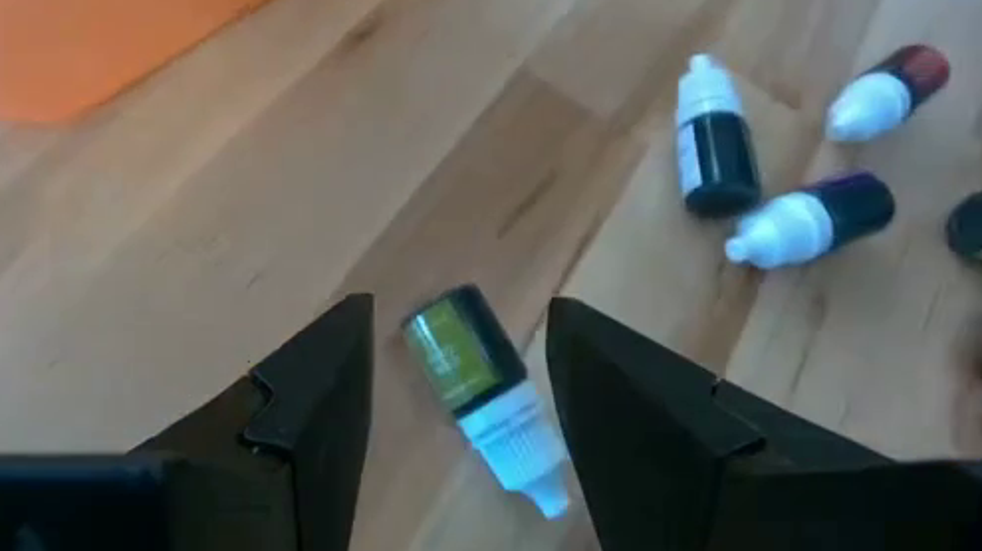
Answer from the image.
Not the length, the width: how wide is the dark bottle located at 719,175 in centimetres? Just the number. 1.8
